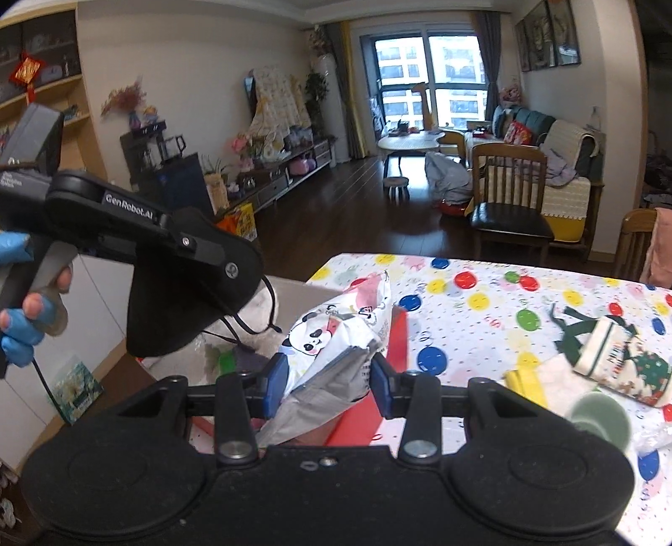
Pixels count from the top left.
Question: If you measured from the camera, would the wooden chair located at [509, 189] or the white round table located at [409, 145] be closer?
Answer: The wooden chair.

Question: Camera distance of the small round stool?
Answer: ~283.5 centimetres.

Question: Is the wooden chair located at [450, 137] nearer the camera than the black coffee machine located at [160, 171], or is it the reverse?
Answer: The black coffee machine.

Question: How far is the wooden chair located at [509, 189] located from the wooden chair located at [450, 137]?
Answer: ~271.2 centimetres.

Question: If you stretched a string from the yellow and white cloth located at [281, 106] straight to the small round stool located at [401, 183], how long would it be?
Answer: ~171.6 centimetres.

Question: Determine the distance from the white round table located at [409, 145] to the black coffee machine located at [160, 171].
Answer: ~237.5 centimetres.

